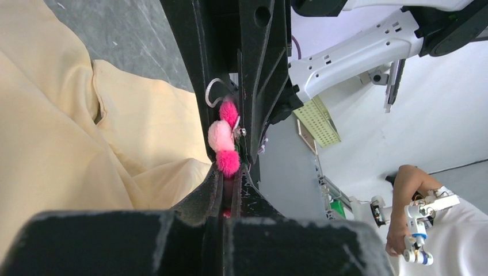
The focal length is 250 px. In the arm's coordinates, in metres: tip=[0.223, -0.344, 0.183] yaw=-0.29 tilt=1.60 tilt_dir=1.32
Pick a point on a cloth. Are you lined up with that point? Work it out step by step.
Cloth: pixel (49, 102)
Going straight down, the gripper lands at: (233, 168)
Offset right in the image ≈ -0.091 m
Offset up in the image ≈ 0.084 m
Image right, in the arm's axes = (cos(yaw), sin(yaw)) = (cos(-0.29), sin(-0.29)) = (0.958, -0.286)
Image up, in the arm's axes = (-sin(yaw), cos(yaw)) = (0.286, 0.958)
Move = offset right × image right + offset up × image up = -0.091 × (0.958, -0.286) + 0.084 × (0.286, 0.958) = (-0.063, 0.106) m
Target = tip + move = (0.223, -0.344) + (-0.063, 0.106) = (0.160, -0.238) m
Distance to move = √((-0.063)² + 0.106²) = 0.123 m
Lined up (within 0.02 m)? 0.123 ≥ 0.02, so no
